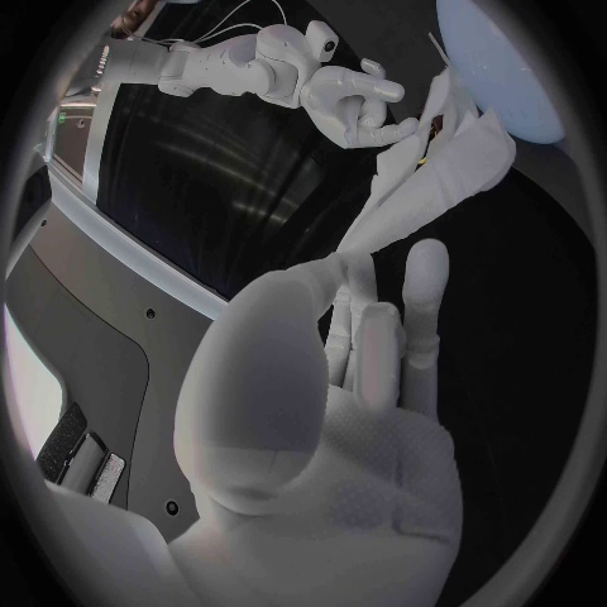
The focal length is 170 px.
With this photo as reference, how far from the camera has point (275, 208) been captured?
3.582ft

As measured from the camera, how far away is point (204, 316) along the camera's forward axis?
1247 mm

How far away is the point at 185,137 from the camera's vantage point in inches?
27.04

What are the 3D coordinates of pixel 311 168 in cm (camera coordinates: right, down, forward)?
(4.0, -69.2, 96.7)

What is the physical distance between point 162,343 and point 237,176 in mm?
1017

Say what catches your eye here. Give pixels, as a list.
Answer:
- mask [429,177]

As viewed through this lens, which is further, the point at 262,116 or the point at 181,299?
the point at 181,299

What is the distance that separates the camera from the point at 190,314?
116.5 centimetres

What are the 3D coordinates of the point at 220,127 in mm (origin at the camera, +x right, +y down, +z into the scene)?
(-487, -816, 715)

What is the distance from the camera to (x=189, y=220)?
1.009 metres

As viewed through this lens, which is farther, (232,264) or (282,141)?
(232,264)

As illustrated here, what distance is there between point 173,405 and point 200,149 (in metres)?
1.276

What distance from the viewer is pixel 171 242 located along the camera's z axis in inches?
42.24

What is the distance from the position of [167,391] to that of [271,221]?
1149 millimetres

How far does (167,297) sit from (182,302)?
0.127m

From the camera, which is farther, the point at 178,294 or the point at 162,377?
the point at 178,294

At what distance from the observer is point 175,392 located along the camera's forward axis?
0.858 m

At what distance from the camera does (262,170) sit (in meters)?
0.929
